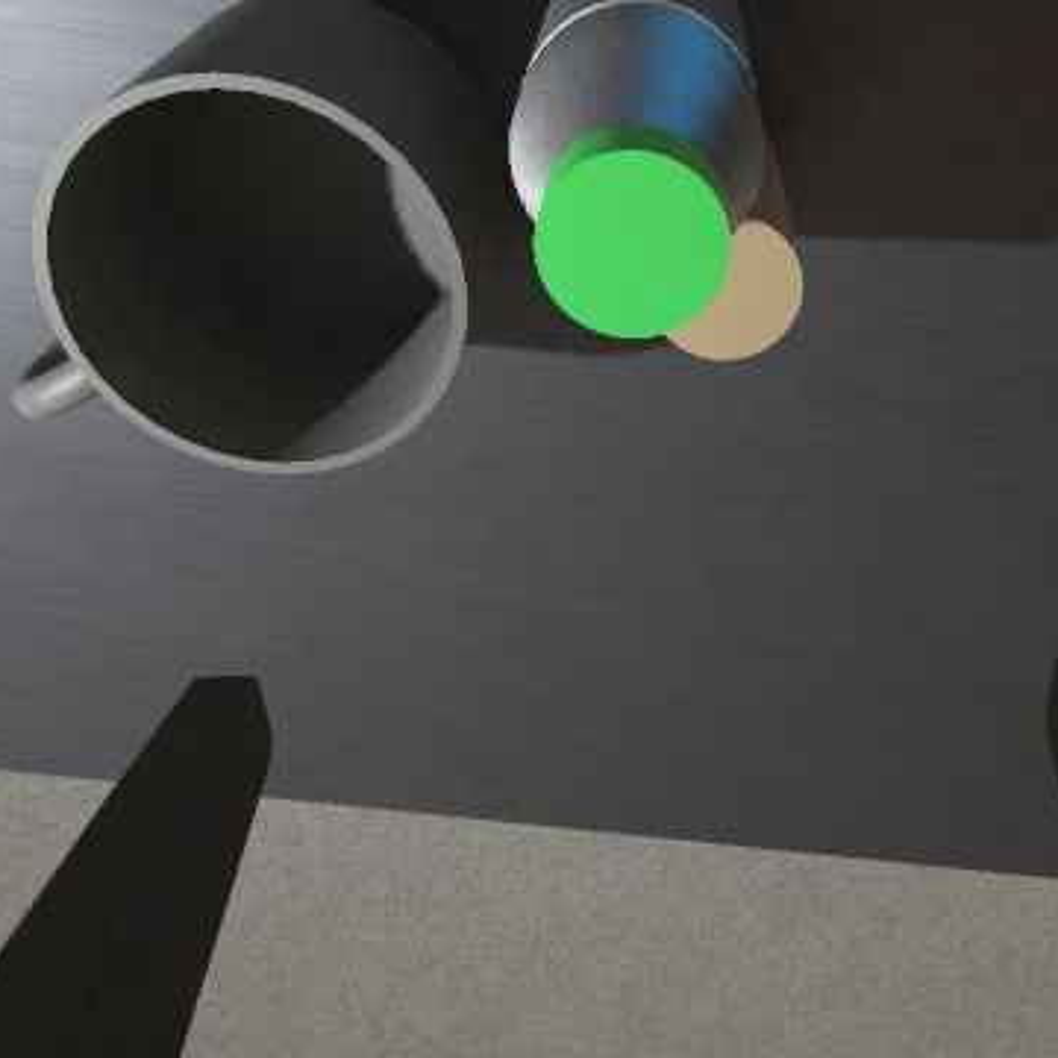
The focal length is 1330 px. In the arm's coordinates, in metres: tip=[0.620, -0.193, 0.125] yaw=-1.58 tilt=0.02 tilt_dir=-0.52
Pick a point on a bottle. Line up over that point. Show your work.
Bottle: at (636, 157)
Spot straight below the gripper: (660, 215)
Error right in the image: about -0.003 m
Error up in the image: about 0.009 m
Image right, in the arm's axes = (cos(yaw), sin(yaw)) = (cos(-1.58), sin(-1.58)) = (-0.009, -1.000)
Image up, in the arm's axes = (-sin(yaw), cos(yaw)) = (1.000, -0.009)
Move = error right * image right + error up * image up = -0.003 * (-0.009, -1.000) + 0.009 * (1.000, -0.009) = (0.009, 0.003) m
New position = tip + move = (0.620, -0.193) + (0.009, 0.003) = (0.629, -0.190) m
Distance to move = sqrt(0.009^2 + 0.003^2) = 0.009 m
Lined up before the move (within 0.02 m)? 0.009 < 0.02, so yes
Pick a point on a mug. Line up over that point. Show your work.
Mug: at (268, 239)
Spot straight below the gripper: (660, 215)
Error right in the image: about -0.105 m
Error up in the image: about -0.056 m
Image right, in the arm's axes = (cos(yaw), sin(yaw)) = (cos(-1.58), sin(-1.58)) = (-0.009, -1.000)
Image up, in the arm's axes = (-sin(yaw), cos(yaw)) = (1.000, -0.009)
Move = error right * image right + error up * image up = -0.105 * (-0.009, -1.000) + (-0.056) * (1.000, -0.009) = (-0.055, 0.106) m
New position = tip + move = (0.620, -0.193) + (-0.055, 0.106) = (0.565, -0.087) m
Distance to move = sqrt((-0.055)^2 + 0.106^2) = 0.119 m
Lined up before the move (within 0.02 m)? 0.119 >= 0.02, so no
